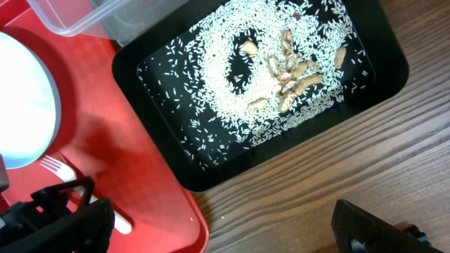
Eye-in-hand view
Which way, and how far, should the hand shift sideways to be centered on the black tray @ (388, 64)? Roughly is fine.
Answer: 17 cm right
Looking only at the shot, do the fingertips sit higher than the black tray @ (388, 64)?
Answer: no
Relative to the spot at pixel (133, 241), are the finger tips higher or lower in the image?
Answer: higher
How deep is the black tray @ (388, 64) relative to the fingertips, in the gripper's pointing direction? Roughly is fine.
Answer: ~17 cm
